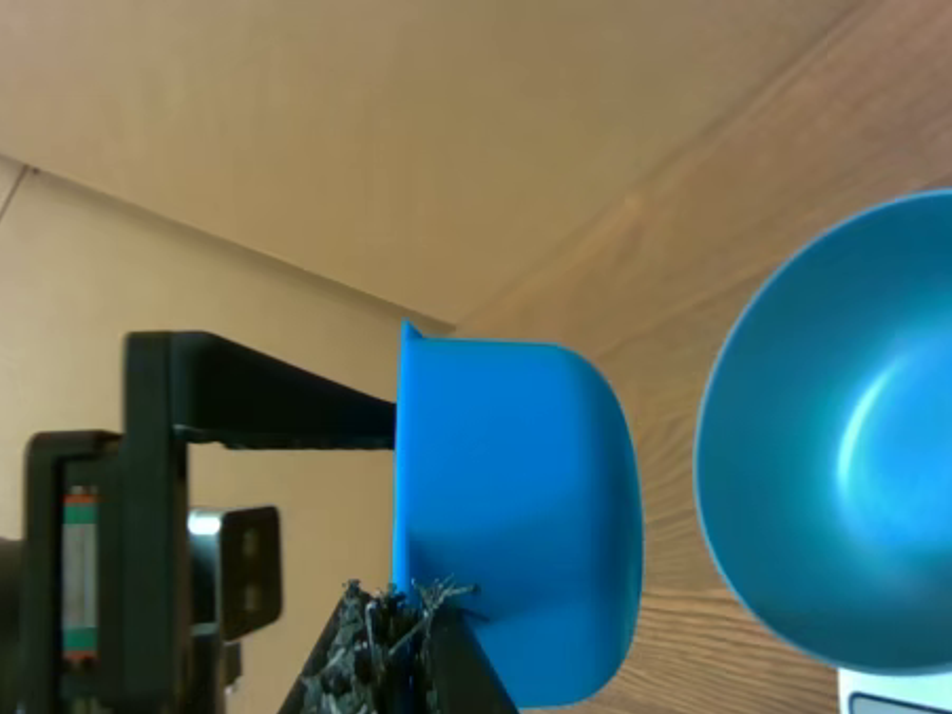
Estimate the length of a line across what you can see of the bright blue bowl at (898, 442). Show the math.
True size ≈ 16.4 cm
Opposite edges: (896, 201), (896, 672)
Apparent size = 672 - 201 = 471 px
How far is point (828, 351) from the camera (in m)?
0.306
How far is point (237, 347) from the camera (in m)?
0.137
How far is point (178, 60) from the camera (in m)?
0.608
